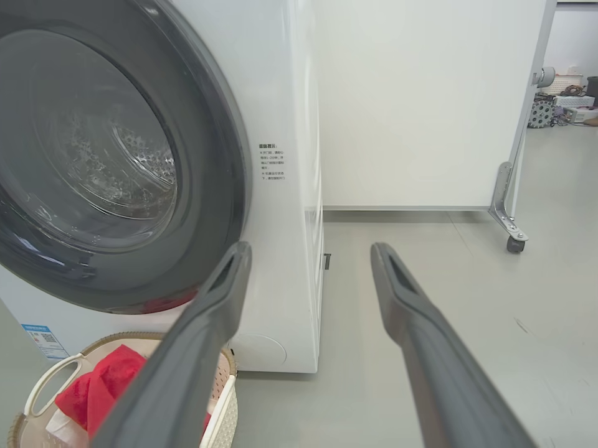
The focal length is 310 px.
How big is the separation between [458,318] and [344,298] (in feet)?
0.810

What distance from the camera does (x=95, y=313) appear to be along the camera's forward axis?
1.611 ft

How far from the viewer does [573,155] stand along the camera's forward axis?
1473 millimetres

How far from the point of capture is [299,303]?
44.4 centimetres

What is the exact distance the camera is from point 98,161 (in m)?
0.407

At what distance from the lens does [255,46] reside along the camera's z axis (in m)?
0.283

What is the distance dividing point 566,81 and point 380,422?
297.0cm

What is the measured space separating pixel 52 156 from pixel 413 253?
0.821 metres

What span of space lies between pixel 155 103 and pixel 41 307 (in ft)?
1.449

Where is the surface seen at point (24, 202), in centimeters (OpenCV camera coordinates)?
(-38.2, -3.0, 41.2)

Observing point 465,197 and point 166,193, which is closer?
point 166,193

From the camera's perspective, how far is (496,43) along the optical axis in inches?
28.16

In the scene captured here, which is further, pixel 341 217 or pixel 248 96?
pixel 341 217

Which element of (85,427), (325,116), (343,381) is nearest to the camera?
(85,427)

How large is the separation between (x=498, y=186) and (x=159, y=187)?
36.31 inches

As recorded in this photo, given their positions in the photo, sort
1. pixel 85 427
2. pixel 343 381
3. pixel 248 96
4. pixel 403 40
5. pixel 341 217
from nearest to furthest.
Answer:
pixel 248 96 → pixel 85 427 → pixel 343 381 → pixel 403 40 → pixel 341 217

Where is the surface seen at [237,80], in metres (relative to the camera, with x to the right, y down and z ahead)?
(-0.061, -0.141, 0.300)

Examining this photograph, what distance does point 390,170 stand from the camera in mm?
920

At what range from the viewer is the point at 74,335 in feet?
1.733

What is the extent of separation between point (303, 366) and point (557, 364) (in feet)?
1.502

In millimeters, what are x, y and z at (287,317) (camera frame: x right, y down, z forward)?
(-18, 140, 460)

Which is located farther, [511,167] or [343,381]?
[511,167]

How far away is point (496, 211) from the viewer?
3.038 ft
